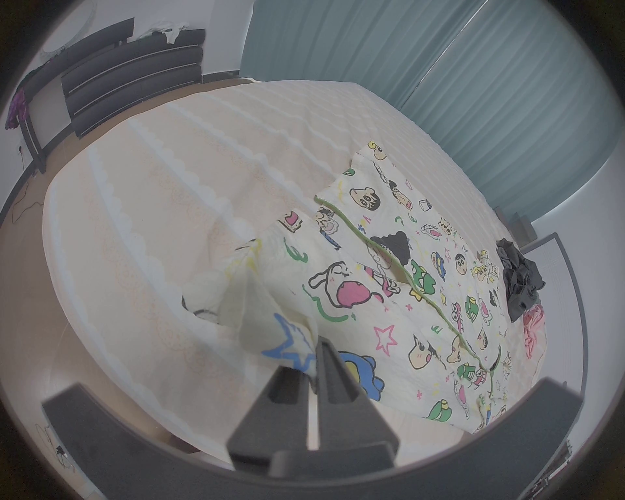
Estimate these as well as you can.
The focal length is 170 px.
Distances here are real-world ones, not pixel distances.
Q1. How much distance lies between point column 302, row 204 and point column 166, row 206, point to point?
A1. 0.140 metres

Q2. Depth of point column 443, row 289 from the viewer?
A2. 0.212 metres

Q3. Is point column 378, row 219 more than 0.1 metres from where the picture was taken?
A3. Yes

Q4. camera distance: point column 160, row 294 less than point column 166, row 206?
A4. Yes

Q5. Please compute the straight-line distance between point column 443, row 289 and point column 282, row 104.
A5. 0.474 metres

